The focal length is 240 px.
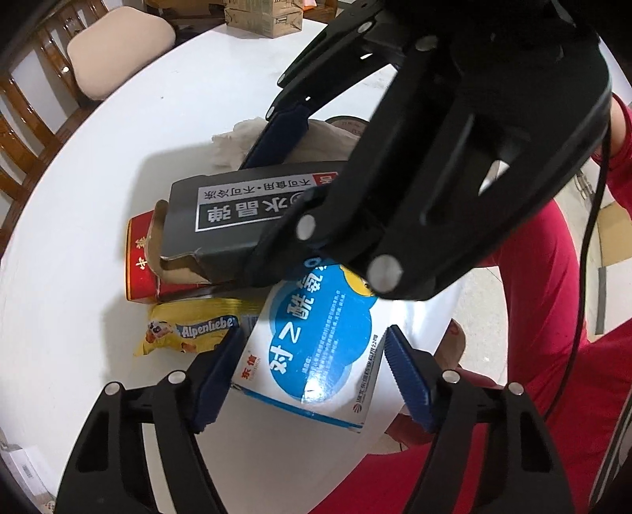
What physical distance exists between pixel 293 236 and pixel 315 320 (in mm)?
43

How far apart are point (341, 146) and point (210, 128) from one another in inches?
5.27

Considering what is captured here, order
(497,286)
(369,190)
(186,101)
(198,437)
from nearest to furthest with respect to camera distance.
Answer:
(369,190), (198,437), (186,101), (497,286)

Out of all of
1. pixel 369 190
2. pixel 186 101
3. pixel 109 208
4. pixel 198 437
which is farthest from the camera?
pixel 186 101

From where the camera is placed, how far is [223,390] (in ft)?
0.253

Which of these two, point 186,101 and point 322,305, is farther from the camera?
point 186,101

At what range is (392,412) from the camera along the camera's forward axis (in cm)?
14.3

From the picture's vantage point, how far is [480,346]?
688 mm

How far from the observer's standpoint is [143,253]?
0.405ft

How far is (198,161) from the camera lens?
16.6 centimetres

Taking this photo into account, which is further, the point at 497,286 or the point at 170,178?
the point at 497,286

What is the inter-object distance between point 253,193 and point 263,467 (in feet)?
0.567

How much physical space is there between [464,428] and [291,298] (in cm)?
8.3

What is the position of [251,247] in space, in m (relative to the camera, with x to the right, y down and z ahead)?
(-0.023, -0.007, 0.087)

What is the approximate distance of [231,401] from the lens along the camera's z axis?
132 millimetres

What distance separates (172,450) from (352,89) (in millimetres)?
290

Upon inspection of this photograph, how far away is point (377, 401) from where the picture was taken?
0.143m

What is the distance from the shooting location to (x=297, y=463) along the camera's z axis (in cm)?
12.6

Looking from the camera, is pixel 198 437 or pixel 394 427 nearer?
pixel 198 437

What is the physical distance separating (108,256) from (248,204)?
5.68 inches

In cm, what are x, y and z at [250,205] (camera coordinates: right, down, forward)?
(-2.7, -2.6, 9.7)

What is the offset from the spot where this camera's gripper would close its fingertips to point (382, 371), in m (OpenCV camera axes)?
(0.046, 0.036, 0.017)

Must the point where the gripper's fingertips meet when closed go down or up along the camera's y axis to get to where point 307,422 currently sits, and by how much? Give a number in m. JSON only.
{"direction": "down", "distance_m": 0.067}

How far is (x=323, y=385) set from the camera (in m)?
0.089

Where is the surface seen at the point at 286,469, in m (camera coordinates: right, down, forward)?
(-0.019, 0.141, 0.124)

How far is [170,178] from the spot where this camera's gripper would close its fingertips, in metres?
0.158

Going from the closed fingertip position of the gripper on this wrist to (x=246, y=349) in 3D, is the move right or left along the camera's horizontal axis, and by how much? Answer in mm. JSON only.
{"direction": "left", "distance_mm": 27}
